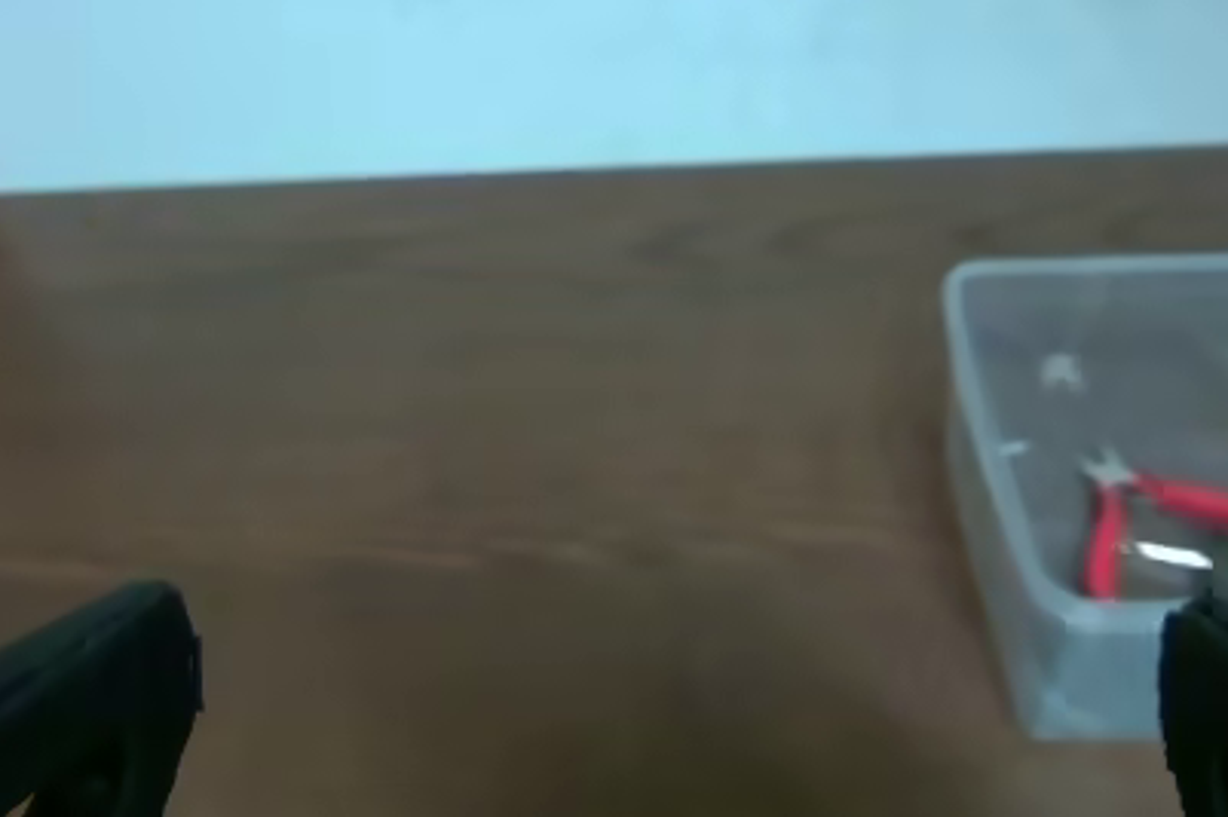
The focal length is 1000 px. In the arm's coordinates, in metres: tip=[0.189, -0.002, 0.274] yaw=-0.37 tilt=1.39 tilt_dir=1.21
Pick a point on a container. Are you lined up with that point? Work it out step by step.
Container: at (1076, 641)
Spot straight below the gripper: below the picture
Error right in the picture ≈ 0.117 m
Error up in the picture ≈ 0.132 m
Picture right, in the arm's axes = (cos(yaw), sin(yaw)) = (cos(-0.37), sin(-0.37)) = (0.932, -0.362)
Picture up, in the arm's axes = (-sin(yaw), cos(yaw)) = (0.362, 0.932)
Move = error right × picture right + error up × picture up = 0.117 × (0.932, -0.362) + 0.132 × (0.362, 0.932) = (0.157, 0.081) m
New position = tip + move = (0.189, -0.002) + (0.157, 0.081) = (0.346, 0.079) m
Distance to move = √(0.157² + 0.081²) = 0.177 m
Lined up (within 0.02 m)? 0.177 ≥ 0.02, so no
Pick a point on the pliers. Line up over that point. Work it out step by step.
Pliers: at (1201, 500)
Spot straight below the gripper: below the picture
Error right in the picture ≈ 0.209 m
Error up in the picture ≈ 0.231 m
Picture right, in the arm's axes = (cos(yaw), sin(yaw)) = (cos(-0.37), sin(-0.37)) = (0.932, -0.362)
Picture up, in the arm's axes = (-sin(yaw), cos(yaw)) = (0.362, 0.932)
Move = error right × picture right + error up × picture up = 0.209 × (0.932, -0.362) + 0.231 × (0.362, 0.932) = (0.278, 0.140) m
New position = tip + move = (0.189, -0.002) + (0.278, 0.140) = (0.467, 0.138) m
Distance to move = √(0.278² + 0.140²) = 0.311 m
Lined up before the move (within 0.02 m)? 0.311 ≥ 0.02, so no
